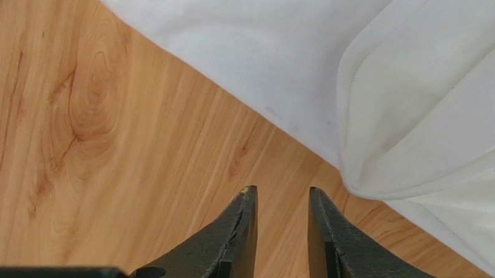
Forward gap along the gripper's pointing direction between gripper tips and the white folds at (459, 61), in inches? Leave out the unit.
1.4
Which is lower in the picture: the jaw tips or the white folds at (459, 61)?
the jaw tips
